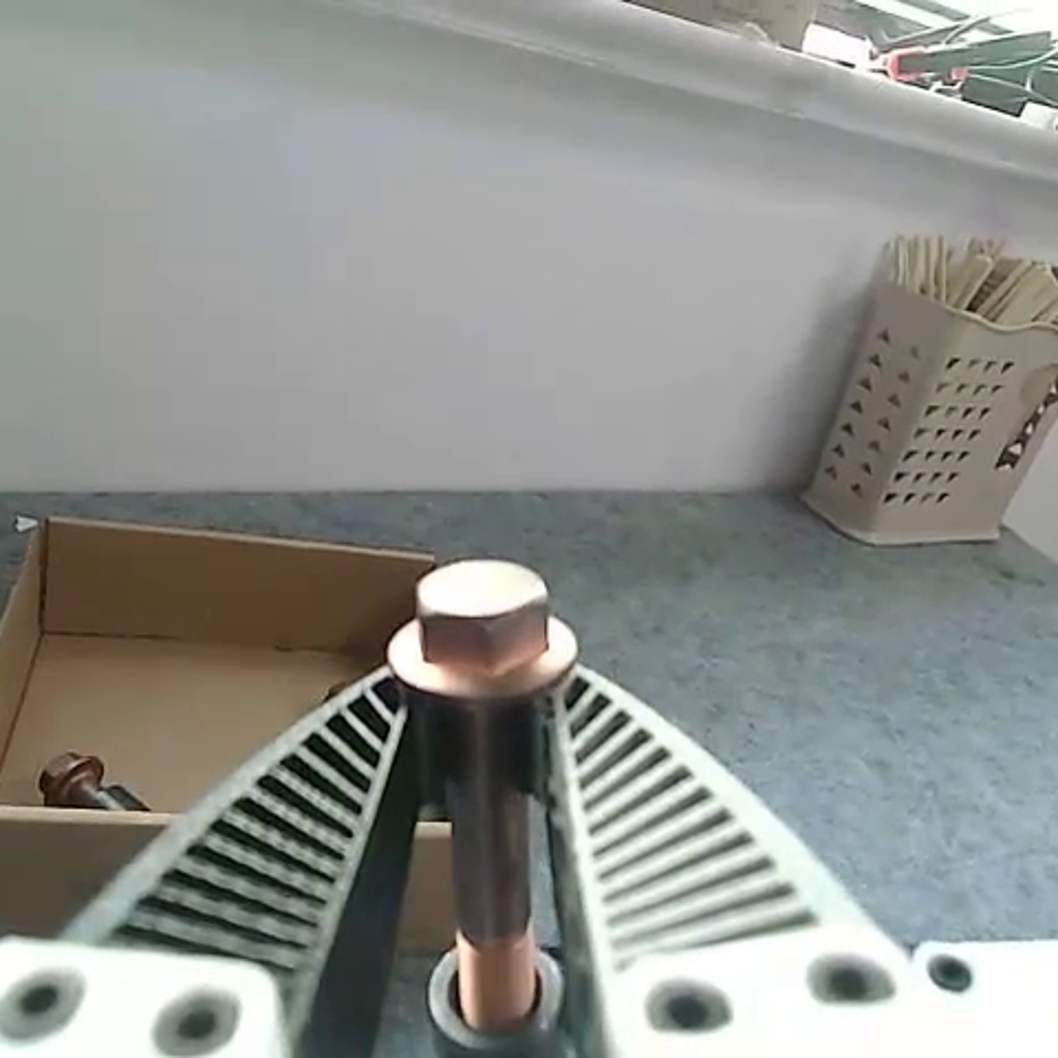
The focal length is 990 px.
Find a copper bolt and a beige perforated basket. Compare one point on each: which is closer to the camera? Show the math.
Copper bolt: pixel (481, 818), depth ≈ 12.5 cm
Beige perforated basket: pixel (957, 389), depth ≈ 61.1 cm
Comparison: 12.5 < 61.1
Closer to the camera: copper bolt
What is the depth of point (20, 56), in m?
0.39
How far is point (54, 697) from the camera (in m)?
0.36
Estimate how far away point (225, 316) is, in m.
0.47
